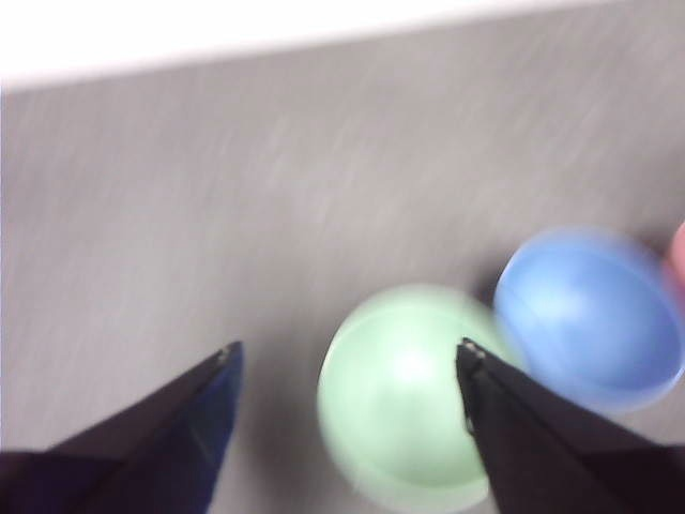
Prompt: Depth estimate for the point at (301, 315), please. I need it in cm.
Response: 47.4 centimetres

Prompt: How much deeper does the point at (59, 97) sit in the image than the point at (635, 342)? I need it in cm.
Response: 25.7 centimetres

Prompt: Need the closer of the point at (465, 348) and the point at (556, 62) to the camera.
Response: The point at (465, 348)

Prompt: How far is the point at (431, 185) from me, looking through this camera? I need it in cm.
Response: 58.1 centimetres

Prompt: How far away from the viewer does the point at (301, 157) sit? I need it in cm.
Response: 61.1 centimetres

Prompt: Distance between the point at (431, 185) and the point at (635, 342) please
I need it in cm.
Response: 27.1 centimetres

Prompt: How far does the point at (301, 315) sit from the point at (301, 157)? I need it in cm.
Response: 22.8 centimetres

